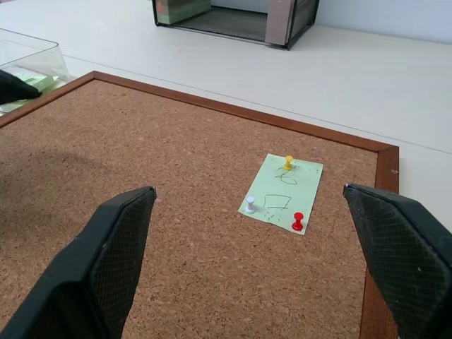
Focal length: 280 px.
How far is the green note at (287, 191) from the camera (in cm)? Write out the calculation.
Physical size ≈ 5.0 cm
Edges: (254, 180), (313, 200)
Apparent size = sqrt((313 - 254)^2 + (200 - 180)^2) = 62 px
Distance from the camera = focal length * physical size / apparent size = 280 * 5.0 / 62 = 22.6 cm
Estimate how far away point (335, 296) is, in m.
0.162
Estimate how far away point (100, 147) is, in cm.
26.3
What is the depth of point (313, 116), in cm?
33.4
